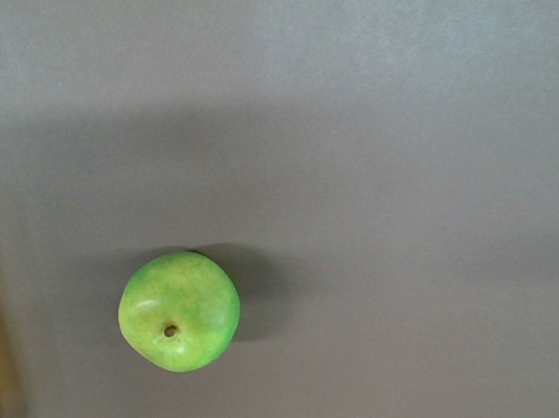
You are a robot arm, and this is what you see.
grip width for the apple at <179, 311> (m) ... 0.079
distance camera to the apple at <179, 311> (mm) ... 305
